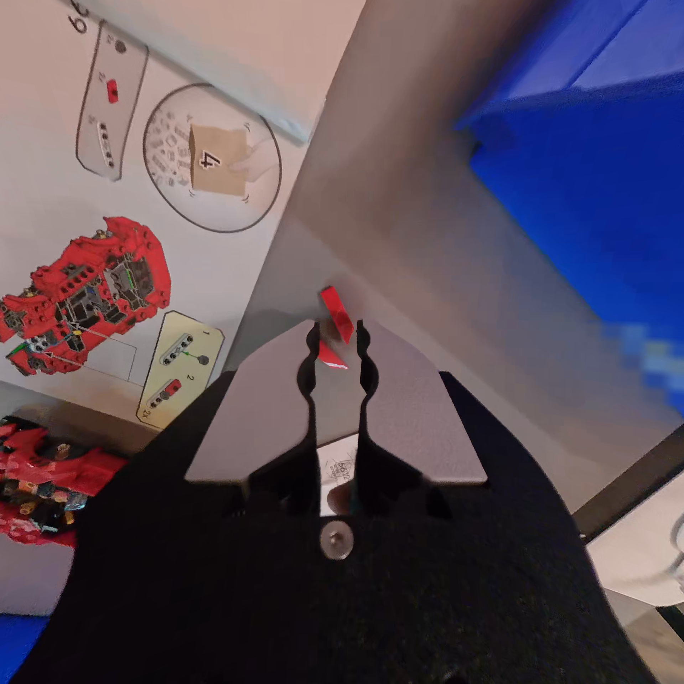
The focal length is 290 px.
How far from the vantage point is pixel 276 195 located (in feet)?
0.43

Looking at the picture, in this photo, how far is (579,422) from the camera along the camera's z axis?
0.643ft

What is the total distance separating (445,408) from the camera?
8.0 centimetres

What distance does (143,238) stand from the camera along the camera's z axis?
13.5cm

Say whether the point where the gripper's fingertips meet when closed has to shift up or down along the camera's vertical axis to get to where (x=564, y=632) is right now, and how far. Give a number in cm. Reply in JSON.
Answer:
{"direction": "down", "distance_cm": 5.0}

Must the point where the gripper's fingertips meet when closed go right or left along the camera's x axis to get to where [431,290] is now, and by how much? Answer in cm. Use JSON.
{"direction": "right", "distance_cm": 5.0}

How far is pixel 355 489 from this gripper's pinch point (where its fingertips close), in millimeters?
124

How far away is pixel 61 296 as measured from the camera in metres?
0.14

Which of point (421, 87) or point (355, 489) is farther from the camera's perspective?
point (355, 489)

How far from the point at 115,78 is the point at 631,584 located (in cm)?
51.3

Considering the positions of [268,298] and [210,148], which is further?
[268,298]

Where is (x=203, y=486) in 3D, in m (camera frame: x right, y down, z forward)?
(-0.030, 0.031, 0.062)

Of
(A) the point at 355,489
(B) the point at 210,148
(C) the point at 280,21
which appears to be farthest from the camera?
(A) the point at 355,489

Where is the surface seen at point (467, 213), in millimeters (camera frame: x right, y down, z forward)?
(62, -63, 141)

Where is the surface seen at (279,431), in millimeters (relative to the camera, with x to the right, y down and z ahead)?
(-16, 23, 74)

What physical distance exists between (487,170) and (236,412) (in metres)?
0.13

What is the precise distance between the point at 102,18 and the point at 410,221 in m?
0.14

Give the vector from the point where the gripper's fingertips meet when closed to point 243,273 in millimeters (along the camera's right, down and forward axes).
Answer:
(-48, -25, 1)

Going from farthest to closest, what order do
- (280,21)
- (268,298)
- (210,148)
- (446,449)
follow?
(268,298)
(210,148)
(280,21)
(446,449)

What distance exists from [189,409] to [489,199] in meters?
0.15

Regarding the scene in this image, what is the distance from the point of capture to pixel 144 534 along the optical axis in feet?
0.18

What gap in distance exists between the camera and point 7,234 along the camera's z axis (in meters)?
0.13

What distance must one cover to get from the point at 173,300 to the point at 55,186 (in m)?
0.06

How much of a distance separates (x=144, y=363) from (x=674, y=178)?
20.9 cm

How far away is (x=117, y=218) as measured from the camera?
132 mm

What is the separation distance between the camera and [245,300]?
150 millimetres
